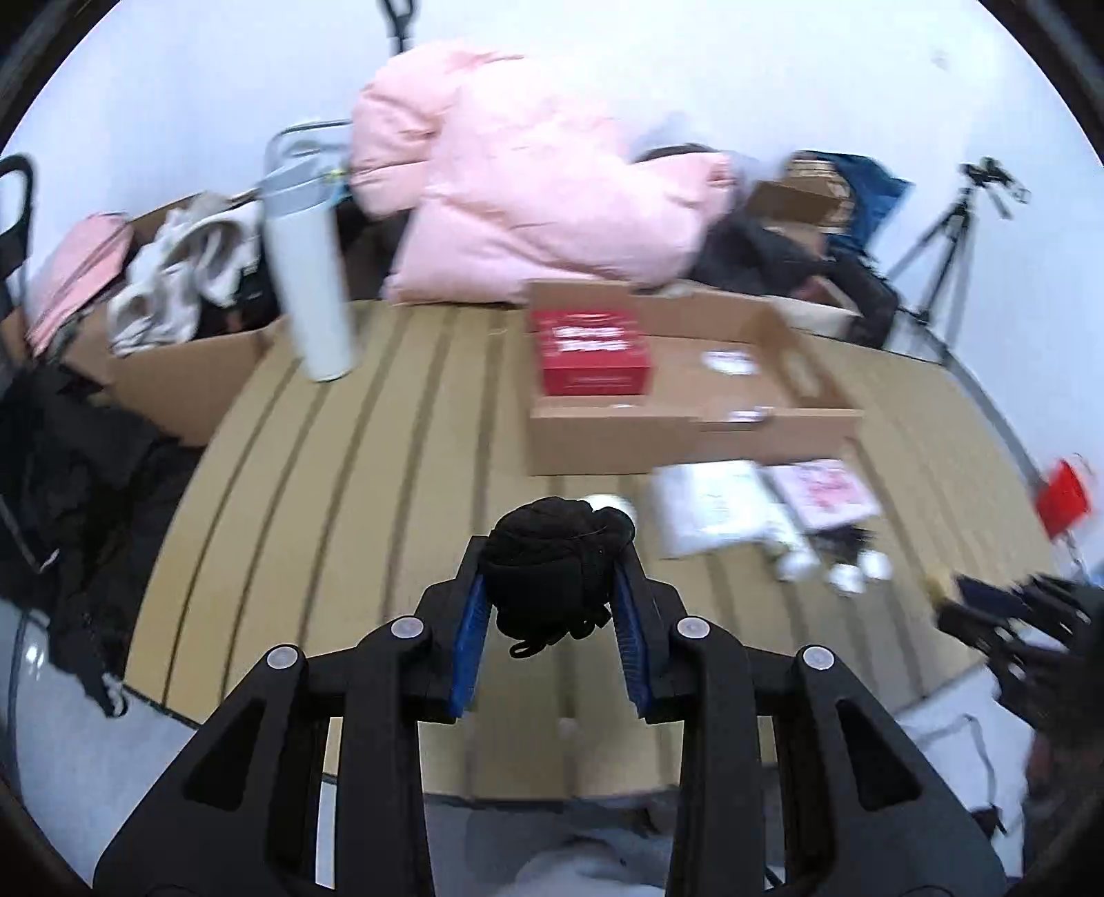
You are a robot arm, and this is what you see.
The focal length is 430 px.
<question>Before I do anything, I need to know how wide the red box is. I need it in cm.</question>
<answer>Probably around 10.9 centimetres.</answer>
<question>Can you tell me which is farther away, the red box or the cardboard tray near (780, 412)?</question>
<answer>The red box lies farther out.</answer>
